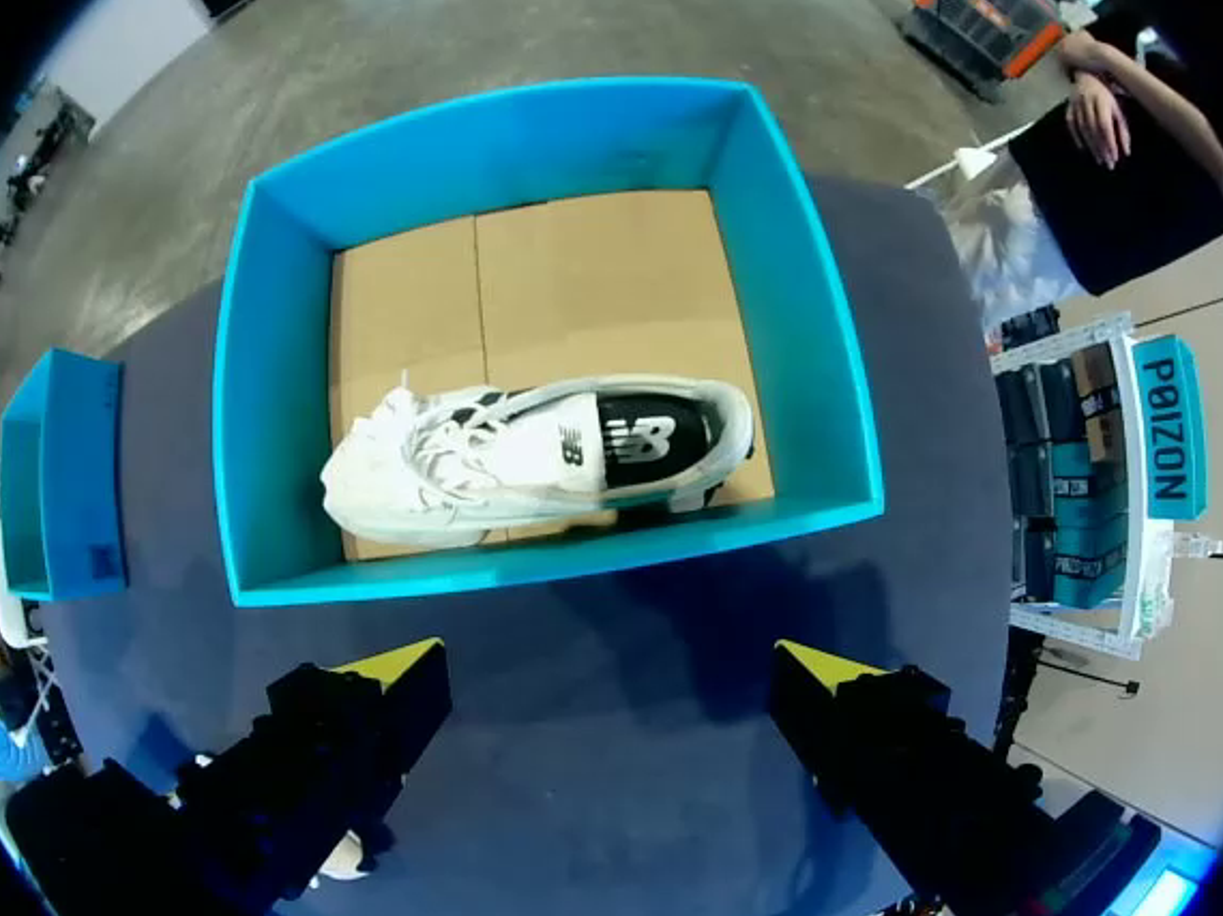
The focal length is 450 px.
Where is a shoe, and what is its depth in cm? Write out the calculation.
Location: (455, 466)
Endpoints: (533, 388), (540, 521)
Span in pixels = √((540 − 533)² + (521 − 388)²) = 133 px
True span ≈ 7.2 cm
Distance from the camera = focal length × true span ÷ span in pixels = 450 × 7.2 ÷ 133 = 24.4 cm
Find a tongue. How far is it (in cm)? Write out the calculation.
Location: (550, 445)
Endpoints: (540, 408), (540, 485)
Span in pixels = 485 − 408 = 77 px
True span ≈ 4.2 cm
Distance from the camera = focal length × true span ÷ span in pixels = 450 × 4.2 ÷ 77 = 24.5 cm
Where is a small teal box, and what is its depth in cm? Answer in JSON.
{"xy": [475, 155], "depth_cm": 25.8}
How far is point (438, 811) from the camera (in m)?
0.327
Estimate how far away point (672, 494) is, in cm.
24.4
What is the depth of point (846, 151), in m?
1.202
